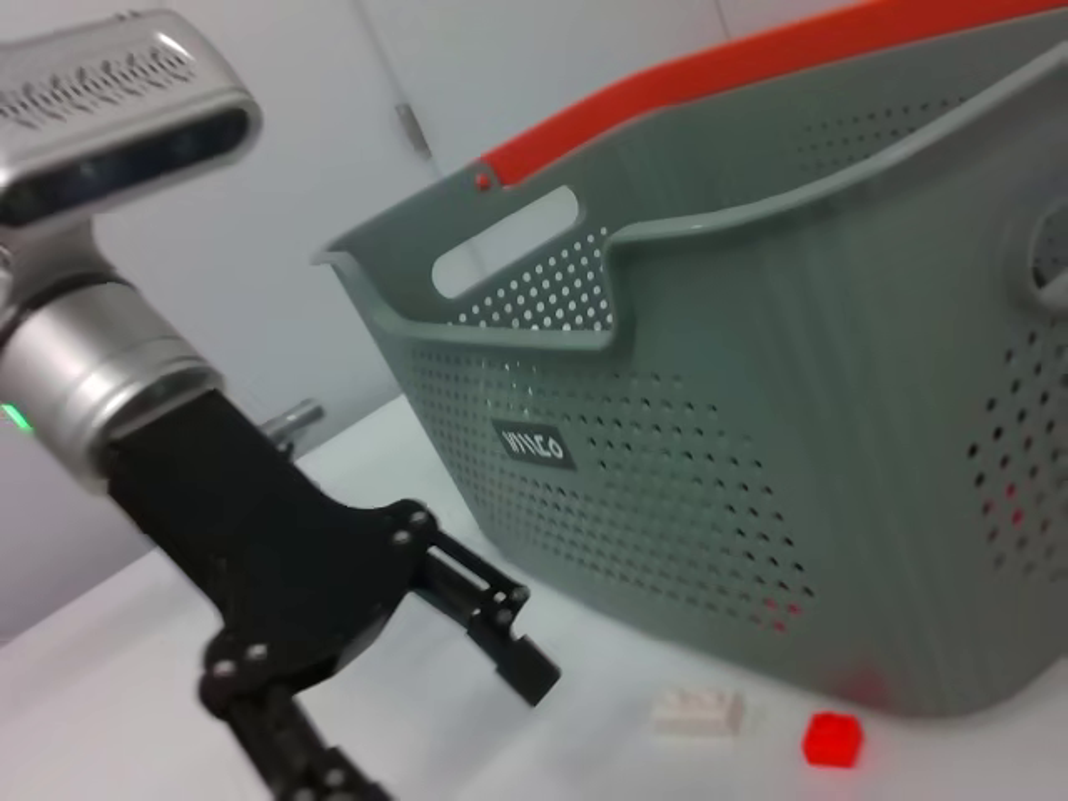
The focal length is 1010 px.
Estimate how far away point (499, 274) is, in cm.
59.3
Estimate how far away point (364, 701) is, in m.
0.50
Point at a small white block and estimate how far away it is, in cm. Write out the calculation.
Pixel: (688, 713)
Opposite edges: (653, 713), (743, 713)
Span in the image = 743 - 653 = 90 px
Real span ≈ 3.8 cm
Distance from the camera = focal length · real span / span in the image = 1010 · 3.8 / 90 = 42.6 cm
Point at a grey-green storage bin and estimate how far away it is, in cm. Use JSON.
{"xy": [773, 443], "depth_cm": 30.9}
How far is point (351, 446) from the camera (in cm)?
84.2
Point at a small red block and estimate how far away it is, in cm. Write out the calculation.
Pixel: (831, 743)
Opposite edges: (805, 740), (861, 740)
Span in the image = 861 - 805 = 56 px
Real span ≈ 1.9 cm
Distance from the camera = focal length · real span / span in the image = 1010 · 1.9 / 56 = 34.3 cm
